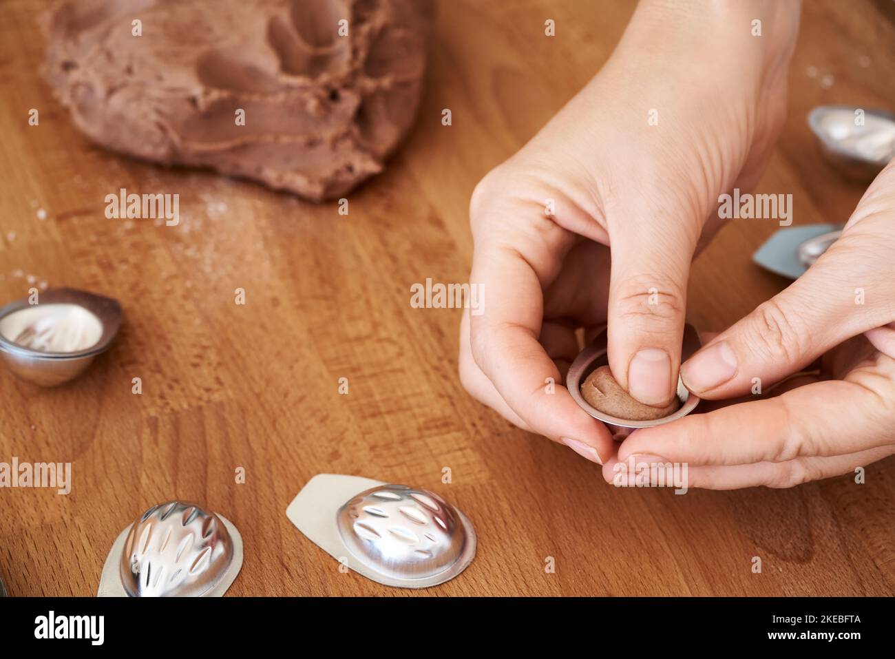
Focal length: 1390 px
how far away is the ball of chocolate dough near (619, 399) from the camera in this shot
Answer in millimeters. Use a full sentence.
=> The range from the camera to the ball of chocolate dough near (619, 399) is 382 mm.
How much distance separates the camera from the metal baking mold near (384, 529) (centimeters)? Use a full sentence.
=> Seen from the camera, the metal baking mold near (384, 529) lies at a depth of 38.8 cm.
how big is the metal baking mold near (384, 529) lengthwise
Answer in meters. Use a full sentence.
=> Measured along its longest side, the metal baking mold near (384, 529) is about 0.053 m.
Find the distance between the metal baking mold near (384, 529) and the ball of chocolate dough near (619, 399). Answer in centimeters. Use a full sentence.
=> The vector from the metal baking mold near (384, 529) to the ball of chocolate dough near (619, 399) has a length of 7.5 cm.
